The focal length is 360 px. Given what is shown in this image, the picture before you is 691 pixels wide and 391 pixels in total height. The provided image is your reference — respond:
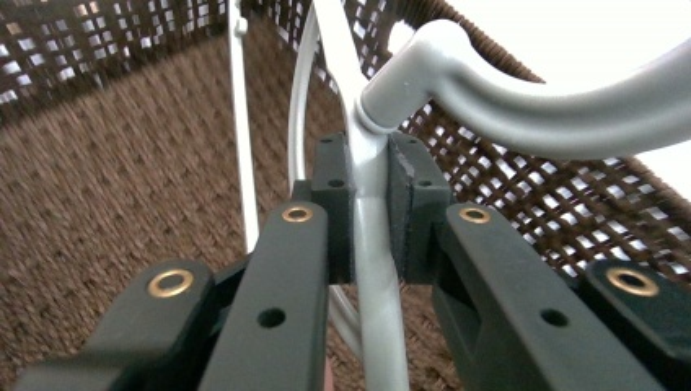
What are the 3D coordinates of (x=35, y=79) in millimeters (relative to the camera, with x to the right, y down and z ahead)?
(-203, -76, 229)

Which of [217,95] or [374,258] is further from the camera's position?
[217,95]

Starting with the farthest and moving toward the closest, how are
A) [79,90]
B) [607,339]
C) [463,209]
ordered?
[79,90]
[463,209]
[607,339]

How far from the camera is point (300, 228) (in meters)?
0.074

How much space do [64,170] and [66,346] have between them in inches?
4.15

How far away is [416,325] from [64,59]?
28.9 centimetres

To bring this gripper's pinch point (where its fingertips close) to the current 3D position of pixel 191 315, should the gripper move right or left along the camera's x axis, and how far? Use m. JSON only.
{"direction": "left", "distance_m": 0.029}

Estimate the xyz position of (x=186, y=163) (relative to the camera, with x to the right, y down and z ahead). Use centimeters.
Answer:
(-10.6, -2.1, 23.6)

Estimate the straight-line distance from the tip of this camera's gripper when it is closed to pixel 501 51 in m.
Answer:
0.117

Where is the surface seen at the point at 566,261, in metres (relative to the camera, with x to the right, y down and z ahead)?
(0.133, 0.040, 0.212)

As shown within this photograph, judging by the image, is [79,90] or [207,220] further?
[79,90]

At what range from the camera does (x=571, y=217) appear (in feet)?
0.634

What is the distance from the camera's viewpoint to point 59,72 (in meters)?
0.237

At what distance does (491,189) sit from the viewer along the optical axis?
0.741 feet

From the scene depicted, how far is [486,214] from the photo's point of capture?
80 mm

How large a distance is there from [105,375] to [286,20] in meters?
0.297

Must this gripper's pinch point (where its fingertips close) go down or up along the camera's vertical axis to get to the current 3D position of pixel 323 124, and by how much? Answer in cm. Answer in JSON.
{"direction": "up", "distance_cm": 5.0}

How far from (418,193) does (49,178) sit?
0.780 feet

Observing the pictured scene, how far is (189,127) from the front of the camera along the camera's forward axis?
248 mm

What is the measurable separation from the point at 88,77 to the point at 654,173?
33.9 centimetres

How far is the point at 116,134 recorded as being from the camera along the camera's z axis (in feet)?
0.771

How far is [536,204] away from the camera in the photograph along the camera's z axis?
205mm

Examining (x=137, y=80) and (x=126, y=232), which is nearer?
(x=126, y=232)

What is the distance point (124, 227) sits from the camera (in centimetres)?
21.1

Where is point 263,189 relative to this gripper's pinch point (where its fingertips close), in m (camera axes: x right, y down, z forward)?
(-0.060, 0.001, 0.131)

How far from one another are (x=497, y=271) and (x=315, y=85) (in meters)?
0.252

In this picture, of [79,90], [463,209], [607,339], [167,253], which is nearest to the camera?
[607,339]
